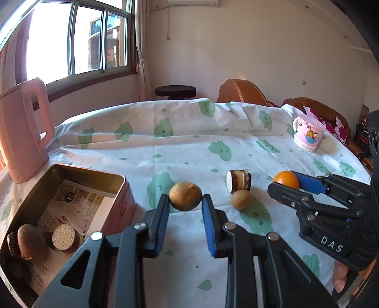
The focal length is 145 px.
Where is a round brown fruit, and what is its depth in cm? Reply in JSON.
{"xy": [185, 196], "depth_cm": 10.9}
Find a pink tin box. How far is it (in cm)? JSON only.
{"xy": [123, 187], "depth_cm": 13.7}
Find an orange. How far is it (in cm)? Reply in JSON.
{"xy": [286, 179], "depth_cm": 13.0}
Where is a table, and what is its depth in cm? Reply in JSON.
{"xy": [189, 147], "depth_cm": 28.4}
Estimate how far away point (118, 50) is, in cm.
138.8
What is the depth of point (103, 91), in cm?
126.2
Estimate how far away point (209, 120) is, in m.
0.333
